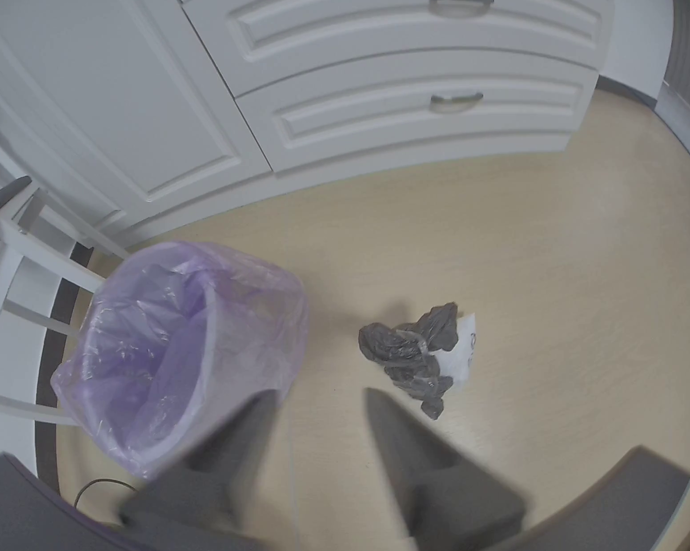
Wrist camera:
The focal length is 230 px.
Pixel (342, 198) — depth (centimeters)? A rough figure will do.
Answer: 51 centimeters
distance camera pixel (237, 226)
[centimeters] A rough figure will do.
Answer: 54 centimeters
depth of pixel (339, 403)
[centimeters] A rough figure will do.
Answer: 33 centimeters
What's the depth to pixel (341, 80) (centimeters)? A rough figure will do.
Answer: 32 centimeters
